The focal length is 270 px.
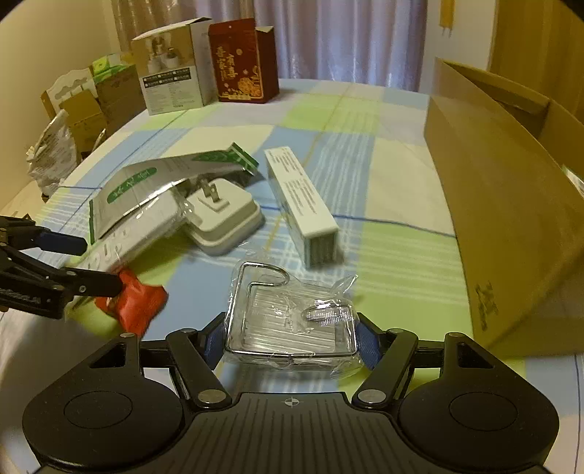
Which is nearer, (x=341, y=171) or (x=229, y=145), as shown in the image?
(x=341, y=171)

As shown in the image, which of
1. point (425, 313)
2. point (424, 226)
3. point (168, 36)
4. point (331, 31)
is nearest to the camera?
point (425, 313)

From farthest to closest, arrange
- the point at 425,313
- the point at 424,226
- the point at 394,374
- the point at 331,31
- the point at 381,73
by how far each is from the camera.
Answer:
the point at 381,73, the point at 331,31, the point at 424,226, the point at 425,313, the point at 394,374

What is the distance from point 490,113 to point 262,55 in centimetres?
38.5

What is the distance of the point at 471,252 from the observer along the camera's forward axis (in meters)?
0.186

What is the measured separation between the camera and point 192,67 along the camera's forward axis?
1.292ft

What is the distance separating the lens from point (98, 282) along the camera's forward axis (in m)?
0.158

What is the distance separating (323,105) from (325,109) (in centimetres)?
1.4

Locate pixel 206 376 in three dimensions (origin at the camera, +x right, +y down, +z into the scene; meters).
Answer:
(-0.022, 0.033, 0.064)

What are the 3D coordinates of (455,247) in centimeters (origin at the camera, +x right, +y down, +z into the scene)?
(14.8, -0.5, 21.4)

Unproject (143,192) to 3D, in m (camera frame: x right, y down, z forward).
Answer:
(-0.139, -0.056, 0.227)

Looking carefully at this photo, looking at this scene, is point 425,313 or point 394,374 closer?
point 394,374

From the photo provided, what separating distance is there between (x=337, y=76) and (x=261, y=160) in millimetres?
1253

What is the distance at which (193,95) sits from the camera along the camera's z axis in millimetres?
440

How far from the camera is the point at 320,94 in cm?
46.6

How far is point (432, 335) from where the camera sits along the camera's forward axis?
166 mm

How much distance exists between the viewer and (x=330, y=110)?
40.8 centimetres

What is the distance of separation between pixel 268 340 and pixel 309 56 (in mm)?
1492

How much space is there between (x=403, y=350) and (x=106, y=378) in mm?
86

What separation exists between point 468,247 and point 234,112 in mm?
414

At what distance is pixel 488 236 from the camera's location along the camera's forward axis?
0.158 metres

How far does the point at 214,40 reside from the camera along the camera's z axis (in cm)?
36.5

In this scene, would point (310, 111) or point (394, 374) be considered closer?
point (394, 374)
